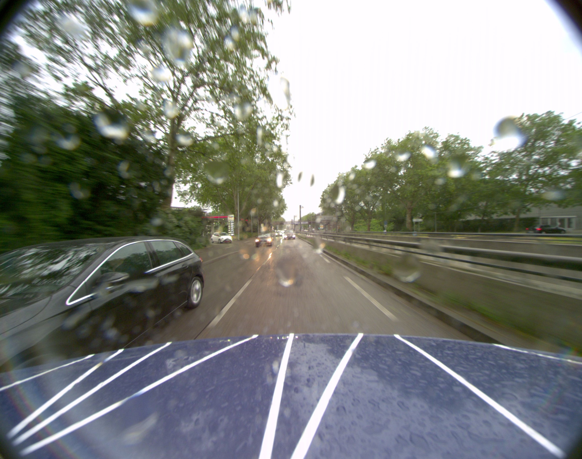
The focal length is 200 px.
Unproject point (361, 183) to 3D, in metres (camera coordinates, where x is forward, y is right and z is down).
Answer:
(42.24, 14.32, -9.88)

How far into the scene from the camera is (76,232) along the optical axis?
9363mm

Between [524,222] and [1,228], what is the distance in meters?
59.1

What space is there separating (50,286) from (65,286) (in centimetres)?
23

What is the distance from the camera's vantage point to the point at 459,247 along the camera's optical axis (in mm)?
12721

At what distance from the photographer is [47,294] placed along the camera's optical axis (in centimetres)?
299

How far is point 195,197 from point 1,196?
28.4m

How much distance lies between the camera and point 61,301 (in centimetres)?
206

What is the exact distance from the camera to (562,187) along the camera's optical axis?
29023mm

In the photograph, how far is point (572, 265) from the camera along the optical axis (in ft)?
25.2

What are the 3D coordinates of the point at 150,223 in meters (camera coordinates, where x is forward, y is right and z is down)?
(12.67, -8.76, -0.49)

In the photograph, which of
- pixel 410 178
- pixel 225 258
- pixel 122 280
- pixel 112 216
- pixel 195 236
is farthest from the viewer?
pixel 410 178

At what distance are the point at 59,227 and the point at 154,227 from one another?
4024 millimetres

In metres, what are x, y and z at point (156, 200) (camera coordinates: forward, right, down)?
(12.17, -8.08, -1.85)

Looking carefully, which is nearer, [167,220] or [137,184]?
[137,184]

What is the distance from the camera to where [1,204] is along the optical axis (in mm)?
7443

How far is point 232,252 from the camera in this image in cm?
1635

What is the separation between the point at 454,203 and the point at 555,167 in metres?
16.9

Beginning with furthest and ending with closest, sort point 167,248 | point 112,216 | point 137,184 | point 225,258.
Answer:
point 225,258 → point 137,184 → point 112,216 → point 167,248

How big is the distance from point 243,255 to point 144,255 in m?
11.2

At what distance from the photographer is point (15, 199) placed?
7537 mm

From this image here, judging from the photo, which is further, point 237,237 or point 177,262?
point 237,237

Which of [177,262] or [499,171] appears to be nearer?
[177,262]
